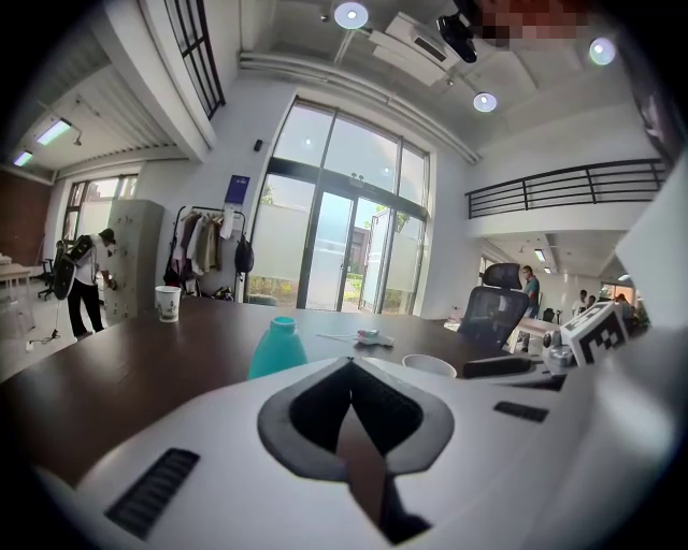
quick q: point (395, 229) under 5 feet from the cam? No
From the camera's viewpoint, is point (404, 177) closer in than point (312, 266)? No
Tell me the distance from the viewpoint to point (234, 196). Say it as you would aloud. Seven feet
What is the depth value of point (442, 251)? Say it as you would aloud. Eleven feet
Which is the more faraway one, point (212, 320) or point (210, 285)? Point (210, 285)
